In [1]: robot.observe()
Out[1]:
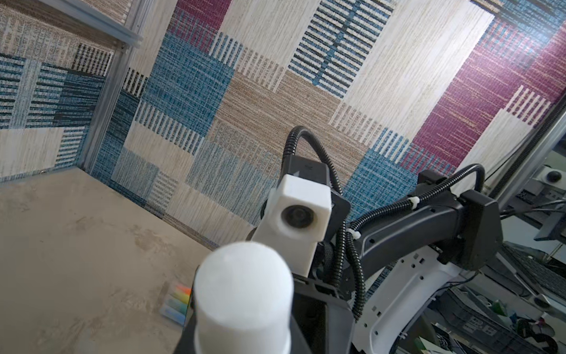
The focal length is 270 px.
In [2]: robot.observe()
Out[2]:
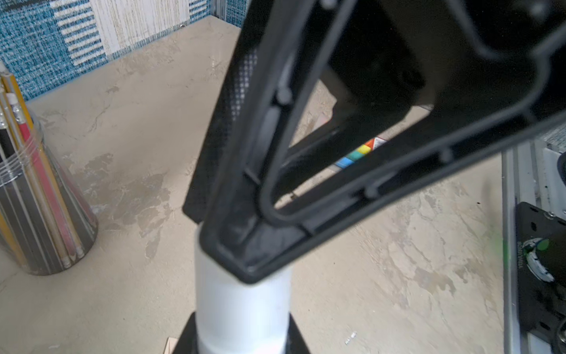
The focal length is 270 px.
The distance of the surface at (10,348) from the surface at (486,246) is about 0.557 m.
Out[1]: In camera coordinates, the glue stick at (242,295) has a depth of 0.058 m.
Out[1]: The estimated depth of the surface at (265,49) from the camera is 0.685 m.
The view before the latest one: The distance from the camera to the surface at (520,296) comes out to 0.798 m.
